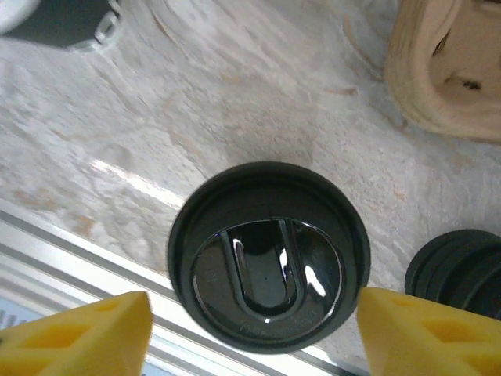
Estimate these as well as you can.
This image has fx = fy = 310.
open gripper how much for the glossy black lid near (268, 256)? 0.080 meters
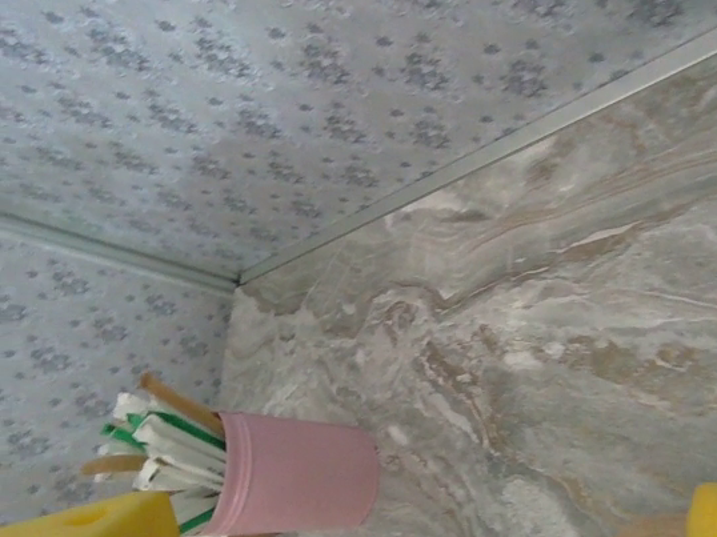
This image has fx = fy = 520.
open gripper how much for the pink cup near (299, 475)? 0.098 meters
